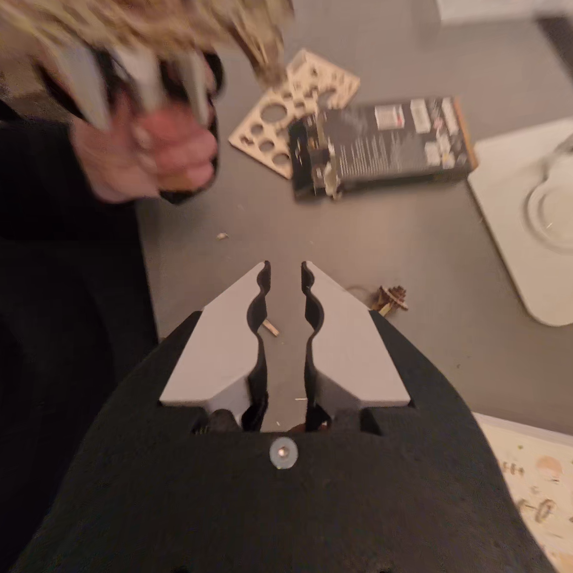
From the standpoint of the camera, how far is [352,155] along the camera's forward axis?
26.5 centimetres

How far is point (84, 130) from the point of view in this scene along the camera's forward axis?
19.9 cm

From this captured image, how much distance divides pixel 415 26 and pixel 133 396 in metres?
0.516

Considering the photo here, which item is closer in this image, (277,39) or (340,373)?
(340,373)

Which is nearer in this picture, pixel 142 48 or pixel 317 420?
pixel 142 48

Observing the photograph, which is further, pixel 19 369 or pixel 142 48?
pixel 19 369

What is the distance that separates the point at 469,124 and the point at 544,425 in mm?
348

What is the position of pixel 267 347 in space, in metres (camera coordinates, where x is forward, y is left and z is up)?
(0.256, 0.020, -0.065)

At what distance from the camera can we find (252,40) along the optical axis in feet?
0.288

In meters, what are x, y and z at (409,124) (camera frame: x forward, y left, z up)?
(0.273, -0.140, 0.184)

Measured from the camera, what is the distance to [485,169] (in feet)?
0.938

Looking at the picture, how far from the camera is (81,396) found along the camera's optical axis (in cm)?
21.3

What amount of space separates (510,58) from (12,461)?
0.657 meters

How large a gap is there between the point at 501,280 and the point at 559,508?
0.211 metres

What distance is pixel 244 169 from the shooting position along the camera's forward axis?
0.294 meters

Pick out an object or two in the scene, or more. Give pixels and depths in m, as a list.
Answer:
- grey table [387, 248]: 0.274 m

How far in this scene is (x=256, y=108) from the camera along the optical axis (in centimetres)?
30.5

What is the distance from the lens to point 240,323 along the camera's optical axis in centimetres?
8.7
